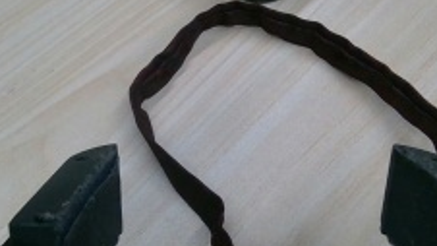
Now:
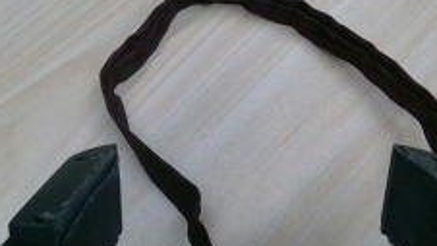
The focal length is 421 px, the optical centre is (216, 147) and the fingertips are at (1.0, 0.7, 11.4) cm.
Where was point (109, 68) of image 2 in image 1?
[137, 85]
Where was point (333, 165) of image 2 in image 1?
[349, 179]
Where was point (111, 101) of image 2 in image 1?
[139, 114]
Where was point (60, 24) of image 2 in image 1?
[90, 42]
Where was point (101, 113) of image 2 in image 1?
[129, 126]
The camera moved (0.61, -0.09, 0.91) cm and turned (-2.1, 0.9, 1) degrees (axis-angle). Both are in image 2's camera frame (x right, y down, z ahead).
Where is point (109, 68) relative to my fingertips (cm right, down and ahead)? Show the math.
In image 1: (137, 85)
Lens distortion: small
Without the rotation = (137, 85) rotated by (2.1, -0.9, -1) degrees = (128, 70)
Parallax in x = 128 − 109 = 19 px
Pixels from centre = 128 − 216 = -88 px
Depth = (focal length × move right − pixels from centre × move ahead) / parallax = (421 × 0.61 − (-88) × 0.91) / 19 = (256.81 − (-80.08)) / 19 = 336.89 / 19 = 17.7 cm
Right of the camera = (x − centre x) × depth / focal length = (109 − 216) × 17.7 / 421 = -4.5 cm
Down from the camera = (y − centre y) × depth / focal length = (68 − 147) × 17.7 / 421 = -3.3 cm
Offset = (right, down, depth) − fingertips = (-4.5, -3.3, 17.7) − (1.0, 0.7, 11.4) = (-5.5, -4.0, 6.3) cm
Would the fingertips close on that exact spot? no
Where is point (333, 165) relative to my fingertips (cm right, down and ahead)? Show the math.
In image 1: (349, 179)
Lens distortion: small
Without the rotation = (349, 179) rotated by (2.1, -0.9, -1) degrees = (342, 161)
Parallax in x = 342 − 333 = 9 px, too small to triangulate
Depth ≈ 15.5 cm
Right of the camera = (x − centre x) × depth / focal length = (333 − 216) × 15.5 / 421 = 4.3 cm
Down from the camera = (y − centre y) × depth / focal length = (165 − 147) × 15.5 / 421 = 0.7 cm
Offset = (right, down, depth) − fingertips = (4.3, 0.7, 15.5) − (1.0, 0.7, 11.4) = (3.3, 0.0, 4.1) cm
Would the fingertips close on that exact spot? no
